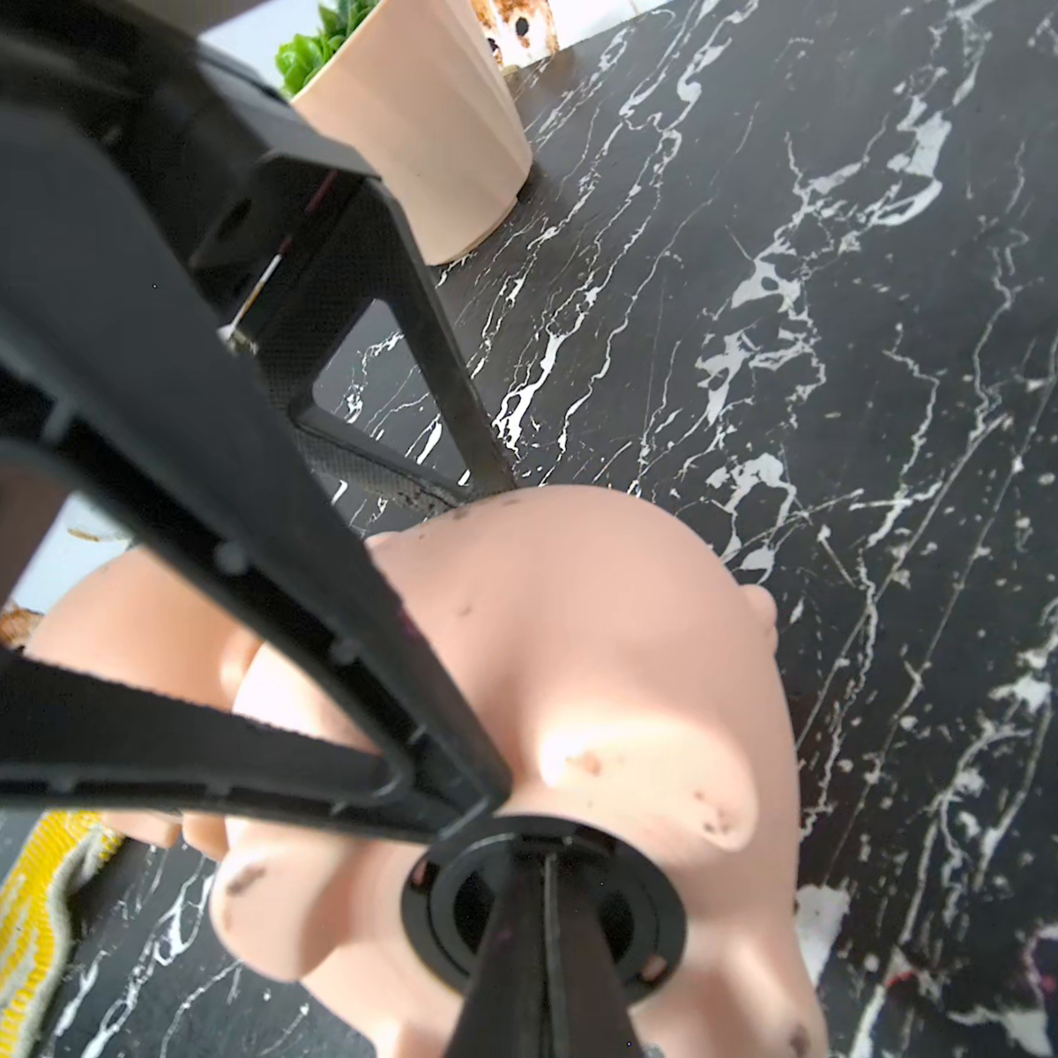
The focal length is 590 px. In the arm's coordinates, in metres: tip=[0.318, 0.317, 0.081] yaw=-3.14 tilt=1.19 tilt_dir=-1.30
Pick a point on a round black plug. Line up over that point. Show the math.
Round black plug: at (437, 903)
Spot straight below the gripper: (553, 874)
Gap right in the image: about -0.014 m
Gap up in the image: about -0.004 m
Image right, in the arm's axes = (cos(yaw), sin(yaw)) = (cos(-3.14), sin(-3.14)) = (-1.000, -0.002)
Image up, in the arm's axes = (-sin(yaw), cos(yaw)) = (0.002, -1.000)
Move = gap right * image right + gap up * image up = -0.014 * (-1.000, -0.002) + (-0.004) * (0.002, -1.000) = (0.014, 0.004) m
Target = tip + move = (0.318, 0.317) + (0.014, 0.004) = (0.332, 0.321) m
Length of the move = sqrt(0.014^2 + 0.004^2) = 0.015 m
Lined up before the move (within 0.02 m)? 0.015 < 0.02, so yes
